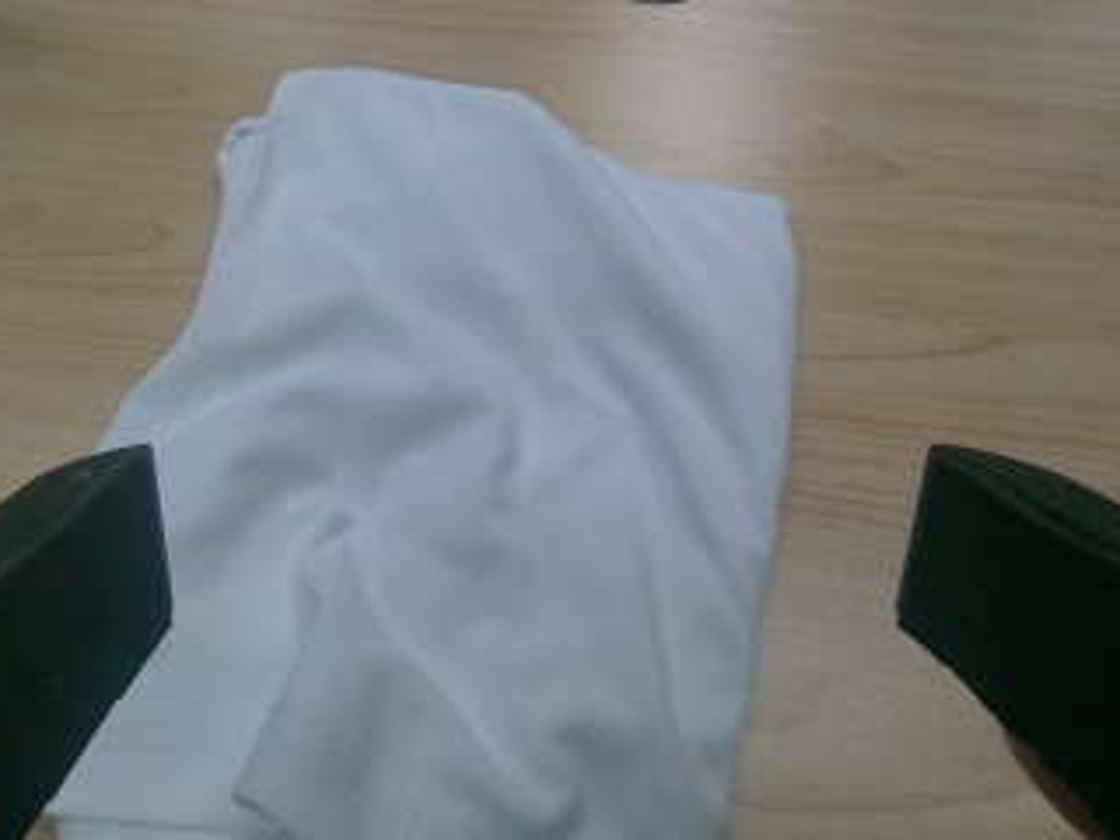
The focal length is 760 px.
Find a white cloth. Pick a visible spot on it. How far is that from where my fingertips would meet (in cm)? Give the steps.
Where the fingertips would meet: at (527, 463), depth ≈ 11.2 cm
White cloth: at (481, 474), depth ≈ 16.9 cm
Forward = object depth − fingertip depth = 16.9 − 11.2 = 5.7 cm
Right of the fingertips ≈ -0.6 cm
Down from the fingertips ≈ 0.6 cm
Total distance = √(forward² + right² + down²) = √(5.7² + (-0.6)² + 0.6²) = 5.8 cm
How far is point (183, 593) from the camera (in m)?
0.153
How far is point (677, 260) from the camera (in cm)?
19.2
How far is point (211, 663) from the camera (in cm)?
14.8
